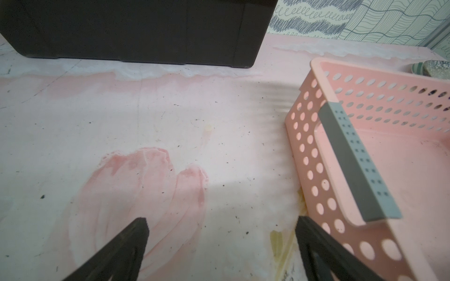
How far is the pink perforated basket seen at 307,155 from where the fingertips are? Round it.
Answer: Roughly 12 centimeters.
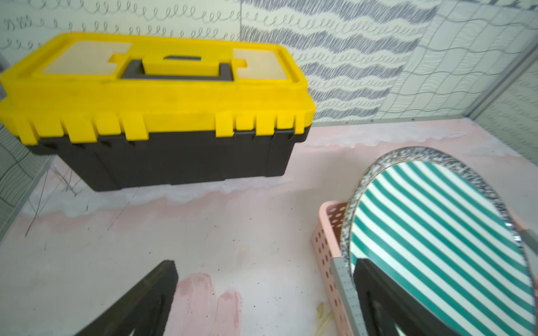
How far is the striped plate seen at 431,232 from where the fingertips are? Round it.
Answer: Roughly 27 centimeters.
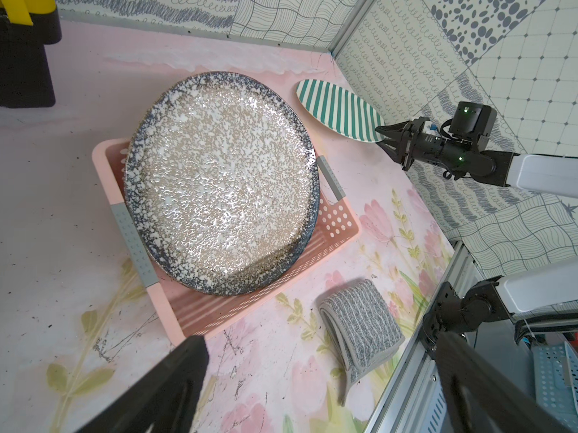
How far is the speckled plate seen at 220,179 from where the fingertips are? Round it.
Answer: Roughly 27 centimeters.
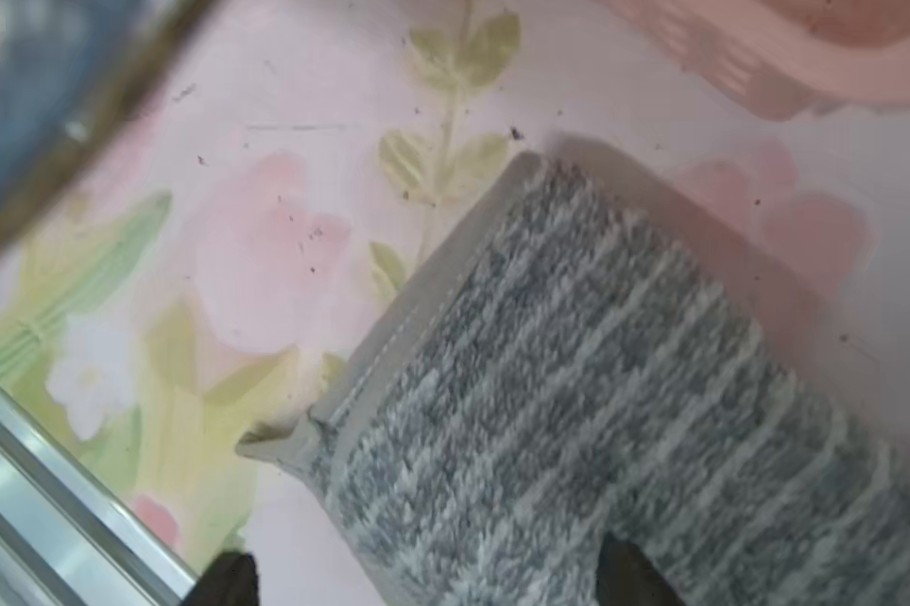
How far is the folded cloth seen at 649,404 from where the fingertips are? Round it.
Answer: Roughly 7 centimeters.
